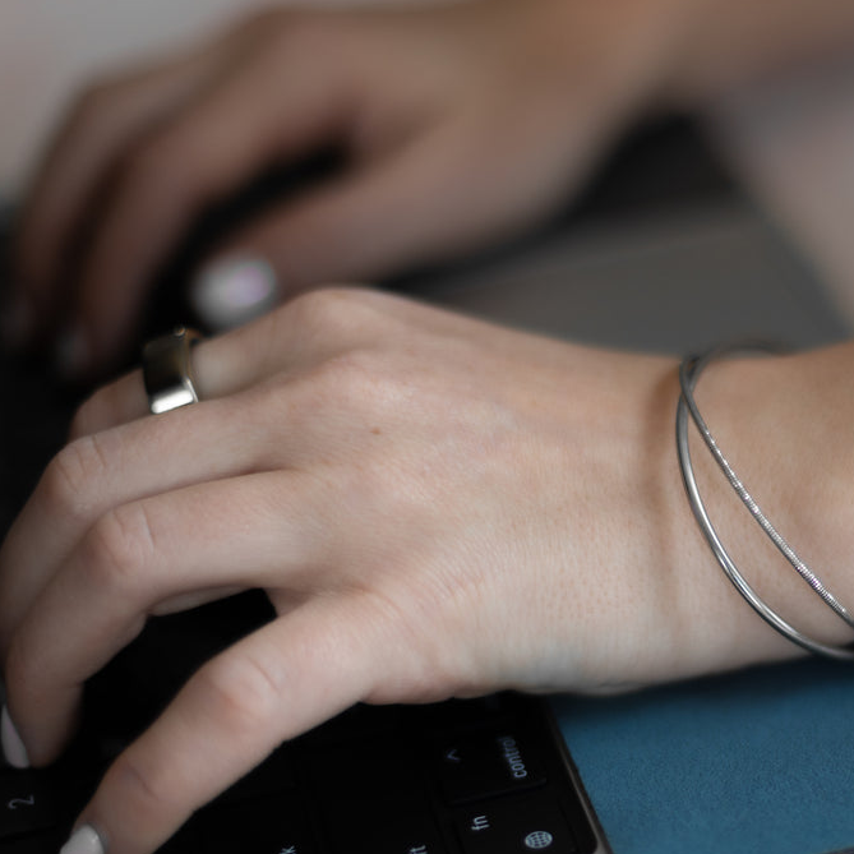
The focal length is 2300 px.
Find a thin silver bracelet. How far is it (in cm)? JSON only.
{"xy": [688, 410], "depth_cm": 34.5}
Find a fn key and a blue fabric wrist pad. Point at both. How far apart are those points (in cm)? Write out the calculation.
Fn key: at (513, 835), depth ≈ 31.3 cm
Blue fabric wrist pad: at (841, 757), depth ≈ 32.3 cm
Difference across the image ≈ 4.6 cm
Depth difference = 32.3 - 31.3 = 1.0 cm
Straight-line distance = √(difference across the image² + depth difference²) = √(4.6² + 1.0²) = 4.7 cm
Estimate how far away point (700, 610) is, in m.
0.335
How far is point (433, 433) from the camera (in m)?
0.338
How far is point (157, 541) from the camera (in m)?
0.319
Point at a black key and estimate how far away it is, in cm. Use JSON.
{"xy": [384, 845], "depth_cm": 31.2}
